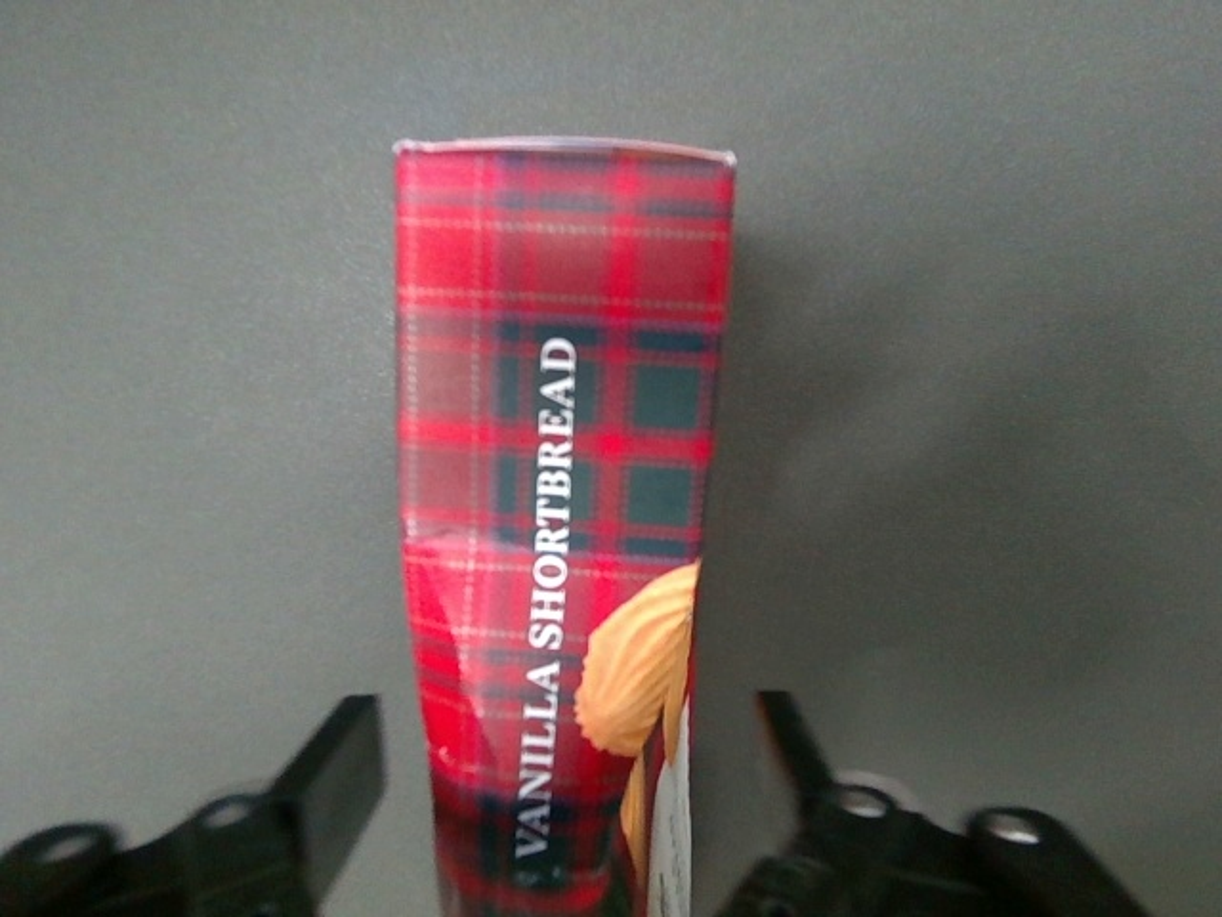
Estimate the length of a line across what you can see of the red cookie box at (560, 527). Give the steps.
Real size ~ 3.7 cm
Edge pixels: (401, 527), (701, 527)
Apparent size = 701 - 401 = 300 px
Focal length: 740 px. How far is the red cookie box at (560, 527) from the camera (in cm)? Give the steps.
Distance from the camera = focal length * real size / apparent size = 740 * 3.7 / 300 = 9.1 cm
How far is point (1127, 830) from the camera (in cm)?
20.5
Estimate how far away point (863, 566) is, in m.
0.20
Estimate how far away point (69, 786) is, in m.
0.23
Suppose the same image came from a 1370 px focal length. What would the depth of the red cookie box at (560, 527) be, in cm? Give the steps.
Distance from the camera = focal length * real size / apparent size = 1370 * 3.7 / 300 = 16.9 cm
